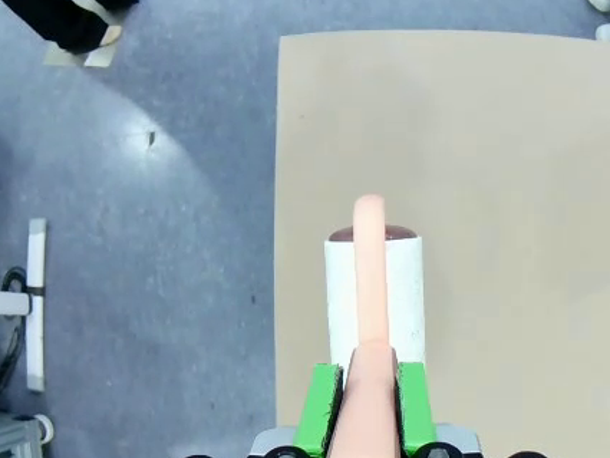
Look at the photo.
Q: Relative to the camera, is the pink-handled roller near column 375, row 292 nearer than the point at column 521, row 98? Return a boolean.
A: True
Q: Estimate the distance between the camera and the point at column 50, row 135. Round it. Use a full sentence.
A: The point at column 50, row 135 is at a depth of 1.5 m.
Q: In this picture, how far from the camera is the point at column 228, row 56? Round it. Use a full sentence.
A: The point at column 228, row 56 sits 1.4 m from the camera.
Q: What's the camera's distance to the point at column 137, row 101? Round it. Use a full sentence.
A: The photo places the point at column 137, row 101 at a depth of 1.5 m.
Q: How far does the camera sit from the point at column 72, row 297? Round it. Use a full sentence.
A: From the look of it, the point at column 72, row 297 is 1.4 m from the camera.
